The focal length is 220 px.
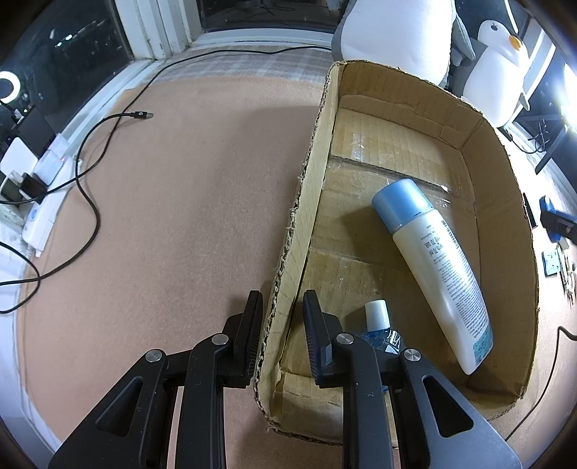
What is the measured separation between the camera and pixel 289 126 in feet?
0.62

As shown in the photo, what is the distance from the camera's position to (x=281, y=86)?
0.22 m

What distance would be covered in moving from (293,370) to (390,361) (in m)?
0.07

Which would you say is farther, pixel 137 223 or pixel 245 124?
pixel 245 124

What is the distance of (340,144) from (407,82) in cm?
10.2

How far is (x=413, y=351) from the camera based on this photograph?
0.07 meters

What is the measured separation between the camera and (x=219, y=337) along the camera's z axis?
78mm

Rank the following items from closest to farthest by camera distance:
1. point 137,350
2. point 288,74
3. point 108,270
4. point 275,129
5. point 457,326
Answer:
1. point 457,326
2. point 137,350
3. point 108,270
4. point 275,129
5. point 288,74

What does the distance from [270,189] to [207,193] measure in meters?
0.05

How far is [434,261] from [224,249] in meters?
0.14

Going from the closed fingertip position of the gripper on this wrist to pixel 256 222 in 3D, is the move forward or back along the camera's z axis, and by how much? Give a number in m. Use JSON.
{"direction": "forward", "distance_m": 0.023}

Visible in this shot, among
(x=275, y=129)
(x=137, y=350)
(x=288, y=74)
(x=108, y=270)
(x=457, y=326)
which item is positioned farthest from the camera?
(x=288, y=74)

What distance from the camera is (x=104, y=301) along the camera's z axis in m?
0.13

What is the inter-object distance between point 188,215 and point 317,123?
0.11 meters

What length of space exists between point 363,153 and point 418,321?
5.48 inches

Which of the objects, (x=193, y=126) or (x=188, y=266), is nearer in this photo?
(x=188, y=266)

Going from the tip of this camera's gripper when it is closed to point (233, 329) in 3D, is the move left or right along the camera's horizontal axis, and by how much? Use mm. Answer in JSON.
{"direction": "left", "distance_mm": 21}

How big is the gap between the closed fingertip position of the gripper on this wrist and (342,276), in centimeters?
3.9

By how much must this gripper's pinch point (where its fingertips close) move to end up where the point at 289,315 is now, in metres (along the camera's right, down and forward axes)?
(0.003, 0.005, -0.018)

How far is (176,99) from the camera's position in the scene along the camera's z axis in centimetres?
21.9

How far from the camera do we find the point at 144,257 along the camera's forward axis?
14.4 cm

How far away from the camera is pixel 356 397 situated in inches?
1.98

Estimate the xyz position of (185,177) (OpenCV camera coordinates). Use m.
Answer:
(-0.083, -0.052, 0.169)

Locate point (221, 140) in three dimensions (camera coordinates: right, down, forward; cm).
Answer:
(-5.7, -9.1, 18.4)

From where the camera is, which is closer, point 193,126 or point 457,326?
point 457,326

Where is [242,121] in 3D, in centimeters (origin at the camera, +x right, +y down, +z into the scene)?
(-4.1, -11.6, 19.4)

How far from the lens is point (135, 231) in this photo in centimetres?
15.2
